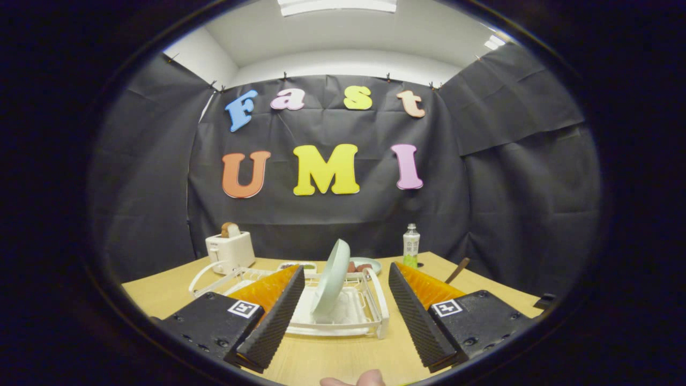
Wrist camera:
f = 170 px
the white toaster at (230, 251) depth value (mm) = 472
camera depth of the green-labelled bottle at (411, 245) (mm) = 556
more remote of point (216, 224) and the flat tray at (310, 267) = point (216, 224)
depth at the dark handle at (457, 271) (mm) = 268
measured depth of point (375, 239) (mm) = 877
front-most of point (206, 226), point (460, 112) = point (206, 226)
